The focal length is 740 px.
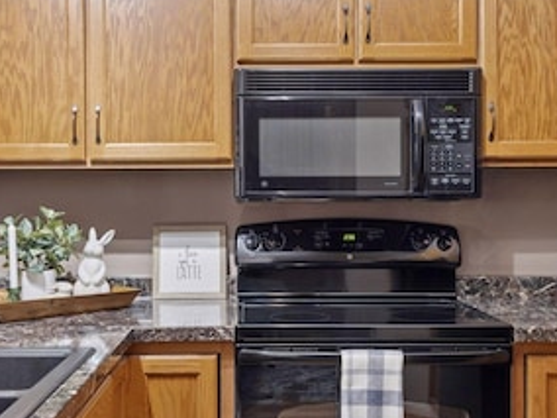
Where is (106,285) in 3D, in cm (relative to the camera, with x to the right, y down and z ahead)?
(-57, 25, 240)

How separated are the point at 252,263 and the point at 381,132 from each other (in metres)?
0.65

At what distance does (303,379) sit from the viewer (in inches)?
82.1

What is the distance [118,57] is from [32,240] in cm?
64

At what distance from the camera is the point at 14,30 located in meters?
2.31

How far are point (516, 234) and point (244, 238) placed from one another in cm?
99

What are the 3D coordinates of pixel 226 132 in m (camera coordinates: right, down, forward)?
(-0.17, -0.24, 2.35)

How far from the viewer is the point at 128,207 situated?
2653 millimetres

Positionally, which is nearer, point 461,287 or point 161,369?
point 161,369

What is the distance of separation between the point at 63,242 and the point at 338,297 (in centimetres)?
96

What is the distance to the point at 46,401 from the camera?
1270 millimetres

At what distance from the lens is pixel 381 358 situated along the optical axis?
206cm

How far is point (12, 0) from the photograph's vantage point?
231cm

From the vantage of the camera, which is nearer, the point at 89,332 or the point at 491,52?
the point at 89,332

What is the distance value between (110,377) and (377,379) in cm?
73

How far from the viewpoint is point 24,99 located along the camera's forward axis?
7.59 ft

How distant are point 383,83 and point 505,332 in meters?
0.84

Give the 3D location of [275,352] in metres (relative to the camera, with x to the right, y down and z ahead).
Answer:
(-0.01, 0.40, 2.07)

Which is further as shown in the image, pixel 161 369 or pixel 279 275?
pixel 279 275

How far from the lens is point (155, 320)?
2.17 m

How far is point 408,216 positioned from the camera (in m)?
2.67
